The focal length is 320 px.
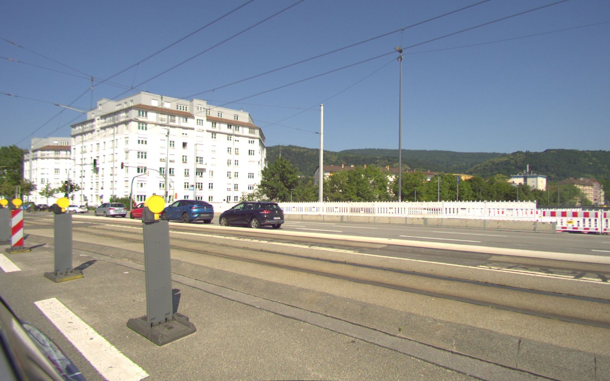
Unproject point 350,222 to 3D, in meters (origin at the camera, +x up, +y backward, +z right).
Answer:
(-2.26, -22.19, 3.50)

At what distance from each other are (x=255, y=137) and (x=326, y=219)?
5924 cm

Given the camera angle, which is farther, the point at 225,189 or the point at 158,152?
the point at 225,189

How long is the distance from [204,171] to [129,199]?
17.4 m

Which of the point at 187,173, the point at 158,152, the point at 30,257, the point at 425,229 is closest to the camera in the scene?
the point at 30,257

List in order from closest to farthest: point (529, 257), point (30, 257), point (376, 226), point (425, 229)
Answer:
point (529, 257) → point (30, 257) → point (425, 229) → point (376, 226)

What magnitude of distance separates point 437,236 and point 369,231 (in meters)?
3.43

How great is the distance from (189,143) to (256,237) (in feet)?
207

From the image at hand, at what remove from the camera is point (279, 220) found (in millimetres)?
16246

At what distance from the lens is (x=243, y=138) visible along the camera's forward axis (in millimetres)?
77381

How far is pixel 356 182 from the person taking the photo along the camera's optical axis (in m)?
70.1

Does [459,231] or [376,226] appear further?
[376,226]

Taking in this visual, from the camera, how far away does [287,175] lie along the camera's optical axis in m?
62.1

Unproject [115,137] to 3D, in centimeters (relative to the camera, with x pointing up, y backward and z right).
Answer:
(1041, -6584, -3833)

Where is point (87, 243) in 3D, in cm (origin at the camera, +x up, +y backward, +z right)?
(-160, -954, -639)

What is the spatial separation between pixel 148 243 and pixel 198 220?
10.9 metres

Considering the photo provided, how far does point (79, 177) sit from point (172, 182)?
2800 cm

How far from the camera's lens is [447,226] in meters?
17.8

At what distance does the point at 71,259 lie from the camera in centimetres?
776

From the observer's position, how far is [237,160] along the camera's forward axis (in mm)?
76319

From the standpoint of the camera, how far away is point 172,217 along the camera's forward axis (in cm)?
2160

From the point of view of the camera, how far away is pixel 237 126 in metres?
76.1

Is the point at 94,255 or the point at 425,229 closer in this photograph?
the point at 94,255
